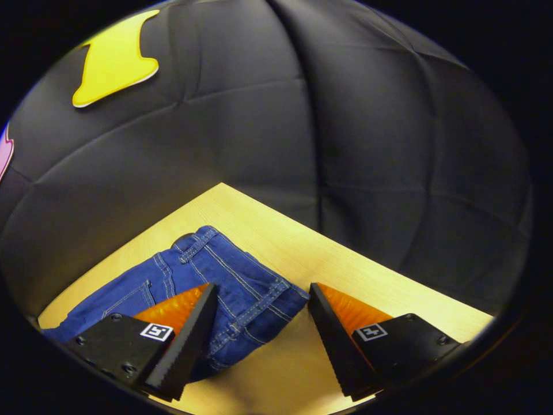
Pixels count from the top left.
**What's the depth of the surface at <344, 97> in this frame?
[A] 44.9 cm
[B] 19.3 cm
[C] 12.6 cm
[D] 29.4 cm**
D

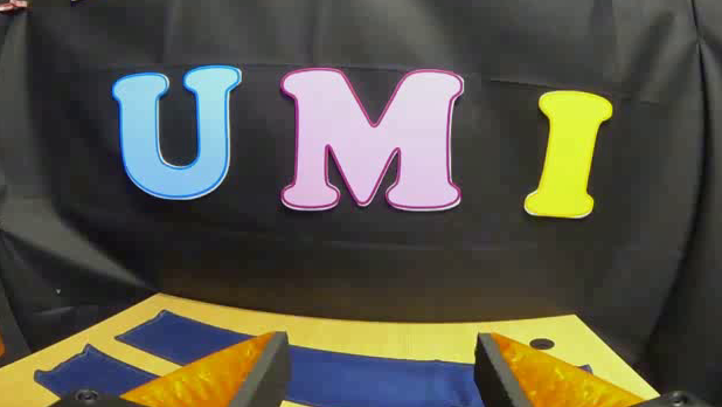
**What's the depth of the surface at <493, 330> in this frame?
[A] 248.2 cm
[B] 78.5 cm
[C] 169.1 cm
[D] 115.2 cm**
B

